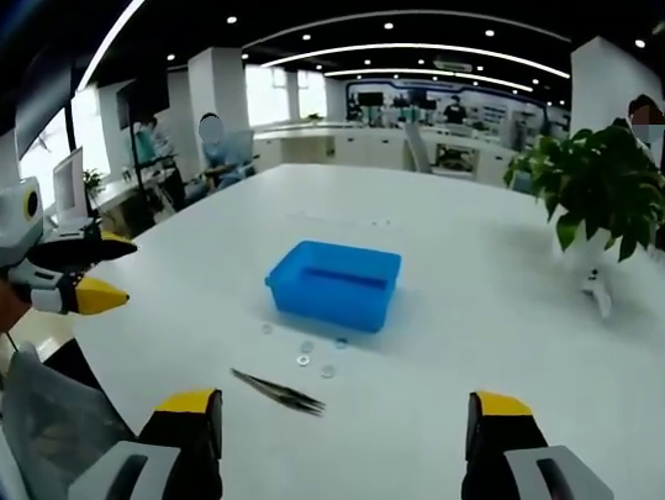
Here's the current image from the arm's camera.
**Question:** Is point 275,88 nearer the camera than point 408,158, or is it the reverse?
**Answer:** point 408,158

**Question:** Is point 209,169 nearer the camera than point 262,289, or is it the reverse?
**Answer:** point 262,289

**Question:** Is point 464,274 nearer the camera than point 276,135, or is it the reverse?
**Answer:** point 464,274

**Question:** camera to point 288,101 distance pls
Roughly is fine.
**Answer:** ~5.4 metres

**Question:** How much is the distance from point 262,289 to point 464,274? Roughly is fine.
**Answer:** ~0.3 metres

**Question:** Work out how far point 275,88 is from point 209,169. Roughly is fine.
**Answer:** ~4.1 metres

